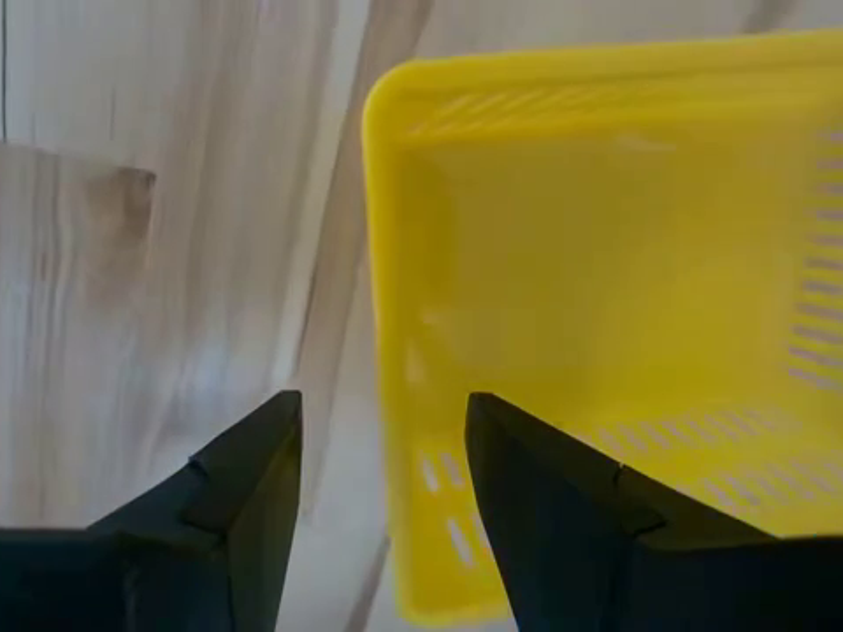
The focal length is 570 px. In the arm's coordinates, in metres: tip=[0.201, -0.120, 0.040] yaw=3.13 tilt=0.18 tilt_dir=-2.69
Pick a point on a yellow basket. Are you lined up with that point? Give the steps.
Yellow basket: at (633, 193)
Spot straight below the gripper: (346, 333)
Offset right in the image: about 0.080 m
Offset up in the image: about 0.040 m
Image right, in the arm's axes = (cos(yaw), sin(yaw)) = (cos(3.13), sin(3.13)) = (-1.000, 0.012)
Image up, in the arm's axes = (-sin(yaw), cos(yaw)) = (-0.012, -1.000)
Move = offset right * image right + offset up * image up = 0.080 * (-1.000, 0.012) + 0.040 * (-0.012, -1.000) = (-0.080, -0.039) m
Goal = tip + move = (0.201, -0.120) + (-0.080, -0.039) = (0.121, -0.159) m
Distance to move = sqrt((-0.080)^2 + (-0.039)^2) = 0.089 m
Lined up (within 0.02 m)? 0.089 >= 0.02, so no
